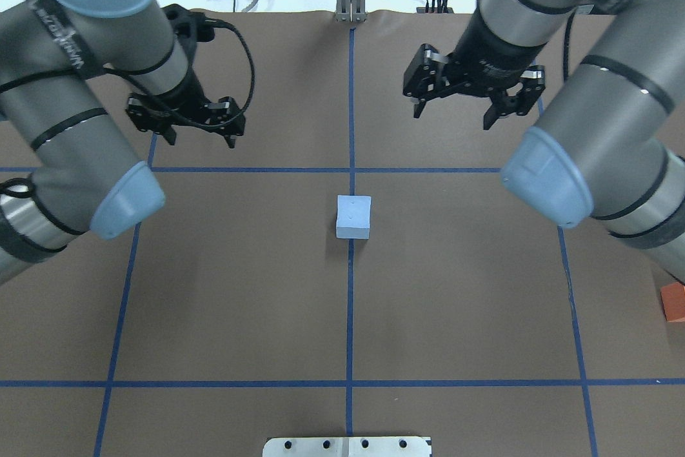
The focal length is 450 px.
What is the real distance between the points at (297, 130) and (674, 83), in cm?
71.7
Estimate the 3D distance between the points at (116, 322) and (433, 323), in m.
0.555
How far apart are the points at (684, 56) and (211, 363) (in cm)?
74.7
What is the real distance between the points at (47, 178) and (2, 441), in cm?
56.1
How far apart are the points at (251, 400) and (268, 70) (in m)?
0.668
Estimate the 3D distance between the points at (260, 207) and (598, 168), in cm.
66.0
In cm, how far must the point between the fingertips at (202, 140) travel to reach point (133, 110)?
11.4
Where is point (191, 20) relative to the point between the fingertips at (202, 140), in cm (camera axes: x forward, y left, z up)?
-13.4, -3.4, 12.3
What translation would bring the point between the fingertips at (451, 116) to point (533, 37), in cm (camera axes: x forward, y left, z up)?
-18.5, -3.5, 2.4
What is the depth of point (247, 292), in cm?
81.1
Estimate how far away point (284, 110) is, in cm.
94.6
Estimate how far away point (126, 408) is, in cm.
73.8
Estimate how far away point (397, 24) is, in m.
1.031
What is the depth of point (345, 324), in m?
0.790
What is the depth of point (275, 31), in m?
1.021
